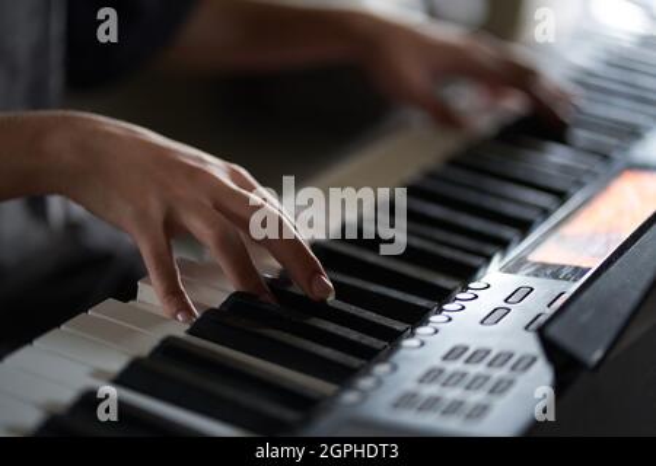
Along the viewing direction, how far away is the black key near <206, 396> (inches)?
Depth: 30.0 in.
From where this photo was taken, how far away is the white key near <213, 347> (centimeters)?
Estimated at 80.0 cm.
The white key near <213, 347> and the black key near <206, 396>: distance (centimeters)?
Around 4.2 cm, point to point.
